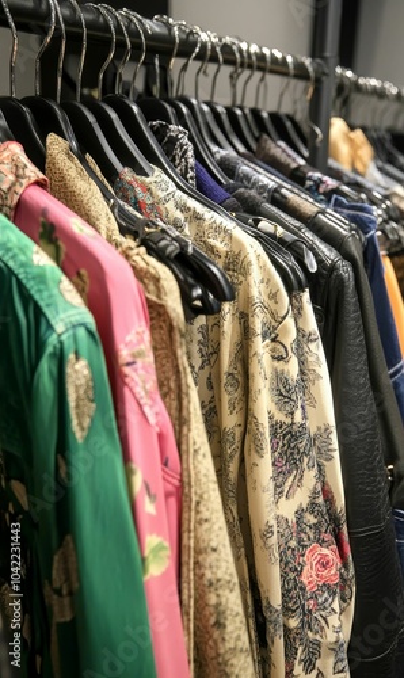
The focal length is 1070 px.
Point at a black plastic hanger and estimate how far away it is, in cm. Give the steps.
Location: (187, 114)
Edges: (166, 22), (220, 183)
Size in pixels = √((220 − 166)² + (183 − 22)²) = 170 px
Physical size ≈ 26.0 cm
Distance from the camera = focal length × physical size / size in pixels = 1070 × 26.0 / 170 = 163.6 cm
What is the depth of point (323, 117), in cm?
200.7
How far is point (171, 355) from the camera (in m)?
1.20
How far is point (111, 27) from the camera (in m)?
1.51
